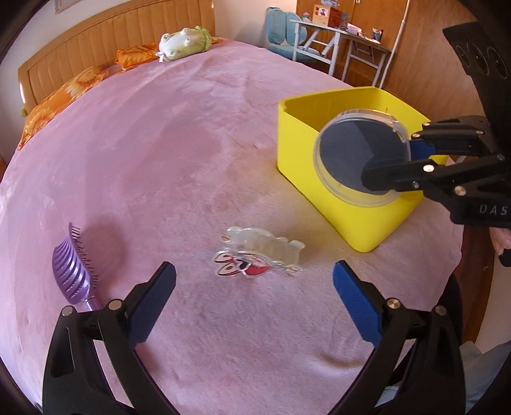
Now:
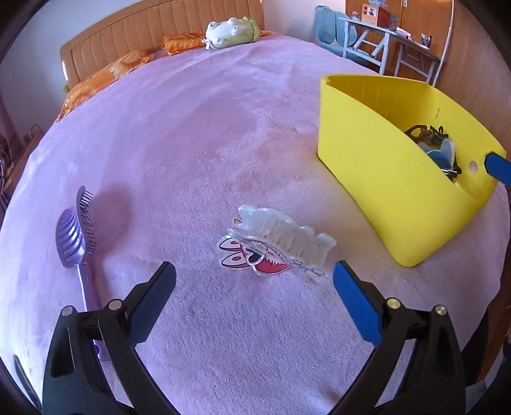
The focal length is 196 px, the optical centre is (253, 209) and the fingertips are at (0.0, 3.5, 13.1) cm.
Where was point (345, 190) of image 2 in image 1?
[304, 197]
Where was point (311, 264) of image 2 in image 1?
[289, 264]
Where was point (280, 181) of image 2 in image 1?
[250, 198]
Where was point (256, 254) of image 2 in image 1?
[245, 262]
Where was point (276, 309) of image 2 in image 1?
[267, 301]
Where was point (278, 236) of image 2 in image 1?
[261, 247]
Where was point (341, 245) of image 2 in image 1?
[308, 244]
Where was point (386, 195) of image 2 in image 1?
[339, 199]
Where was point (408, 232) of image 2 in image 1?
[362, 225]
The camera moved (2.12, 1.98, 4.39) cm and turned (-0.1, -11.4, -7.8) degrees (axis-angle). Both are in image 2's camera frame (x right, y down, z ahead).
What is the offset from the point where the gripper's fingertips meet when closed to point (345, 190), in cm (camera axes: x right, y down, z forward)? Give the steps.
In image 1: (304, 197)
Lens distortion: too large to triangulate
Depth ≈ 22.2 cm
Right of the camera ≈ 11.2 cm
Down from the camera ≈ -2.4 cm
From the fingertips = (right, down, depth) - fingertips = (11.2, -2.4, 22.2) - (0.0, 3.5, 13.1) = (11.2, -5.9, 9.1) cm
Is that point where the fingertips would close? no
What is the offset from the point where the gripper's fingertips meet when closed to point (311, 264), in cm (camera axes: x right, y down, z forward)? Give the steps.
In image 1: (289, 264)
Lens distortion: too large to triangulate
Depth ≈ 13.8 cm
Right of the camera ≈ 4.3 cm
Down from the camera ≈ 4.1 cm
From the fingertips = (right, down, depth) - fingertips = (4.3, 4.1, 13.8) - (0.0, 3.5, 13.1) = (4.3, 0.6, 0.7) cm
Is that point where the fingertips would close? maybe
